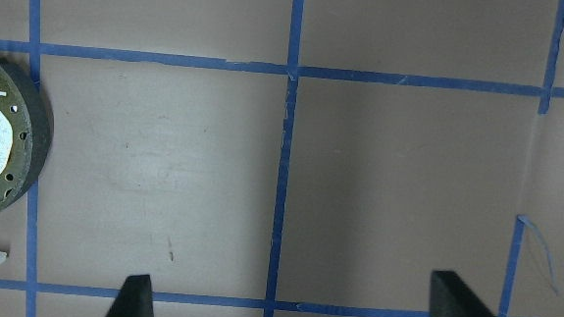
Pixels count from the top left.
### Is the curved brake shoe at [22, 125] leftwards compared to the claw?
yep

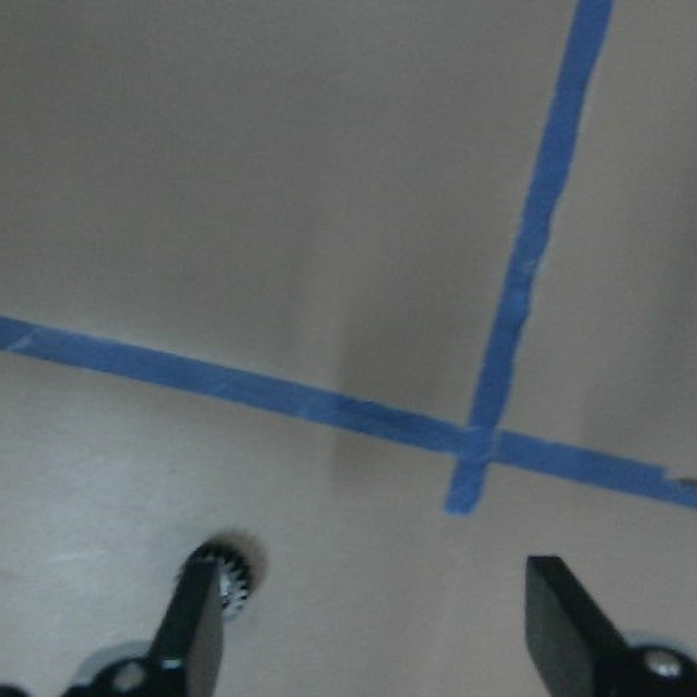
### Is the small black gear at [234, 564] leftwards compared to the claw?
yep

